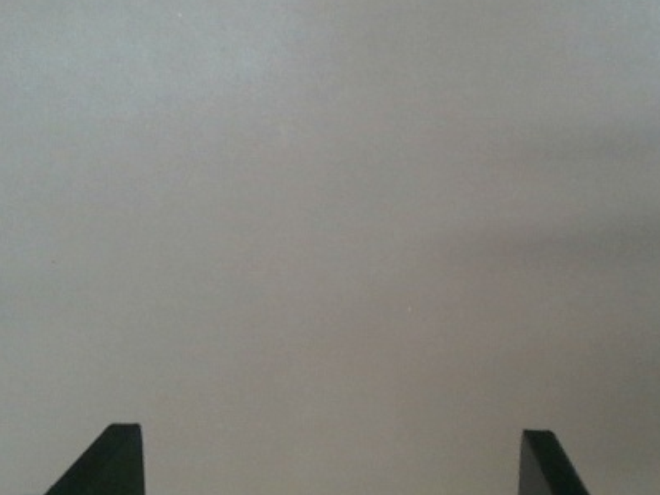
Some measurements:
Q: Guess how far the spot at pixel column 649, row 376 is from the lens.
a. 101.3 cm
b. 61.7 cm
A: b. 61.7 cm
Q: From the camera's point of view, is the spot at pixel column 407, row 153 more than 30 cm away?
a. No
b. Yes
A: b. Yes
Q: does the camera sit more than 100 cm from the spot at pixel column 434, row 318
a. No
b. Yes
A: a. No
